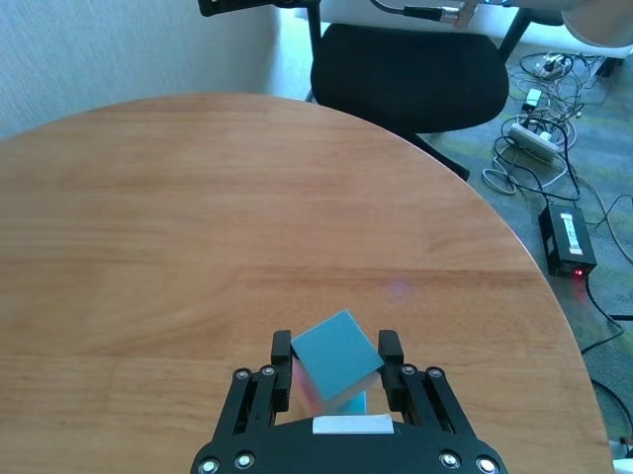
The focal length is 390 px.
(1) the depth at the black chair located at (406, 75)? Give it in m. Return JSON.
Solution: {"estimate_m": 1.030}
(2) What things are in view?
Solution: Table, chair, block, gripper, cables, power adapter
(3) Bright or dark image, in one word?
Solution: Bright
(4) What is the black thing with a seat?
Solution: It is a chair.
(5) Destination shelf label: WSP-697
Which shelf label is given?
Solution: WSP-697
